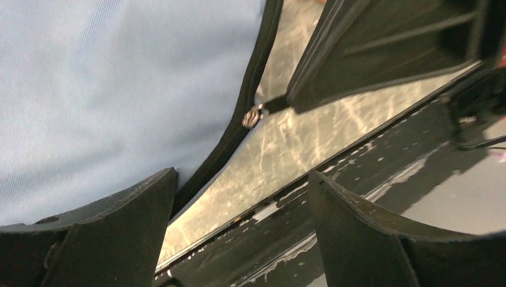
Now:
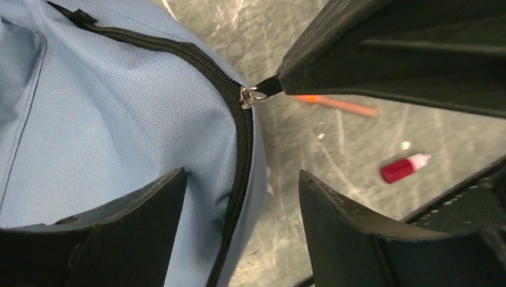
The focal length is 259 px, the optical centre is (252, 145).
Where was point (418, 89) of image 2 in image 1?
moved
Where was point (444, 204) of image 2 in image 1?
[411, 115]
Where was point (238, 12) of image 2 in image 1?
out of view
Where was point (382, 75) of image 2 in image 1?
moved
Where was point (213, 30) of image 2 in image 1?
out of view
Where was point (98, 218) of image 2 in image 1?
on the gripper
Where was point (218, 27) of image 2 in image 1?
out of view
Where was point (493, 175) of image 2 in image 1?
[449, 92]
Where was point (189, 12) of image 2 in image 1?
out of view
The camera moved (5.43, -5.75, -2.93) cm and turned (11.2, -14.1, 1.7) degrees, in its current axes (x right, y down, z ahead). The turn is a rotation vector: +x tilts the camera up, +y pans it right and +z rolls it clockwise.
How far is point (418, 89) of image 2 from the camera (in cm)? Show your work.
In image 1: it moved, so can't triangulate
Depth by eye ≈ 8.6 cm
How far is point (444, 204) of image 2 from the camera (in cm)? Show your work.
In image 1: (411, 115)
Lens distortion: small
Without the rotation = (411, 115) rotated by (-11.2, 14.1, -1.7) degrees = (515, 158)
Shift in x = 515 - 444 = 71 px
Pixels from centre = 515 - 252 = 263 px
Depth = (focal length × move right - pixels from centre × move ahead) / shift = (259 × 5.43 - 263 × (-2.93)) / 71 = (1406.37 - (-770.59)) / 71 = 2176.96 / 71 = 30.7 cm
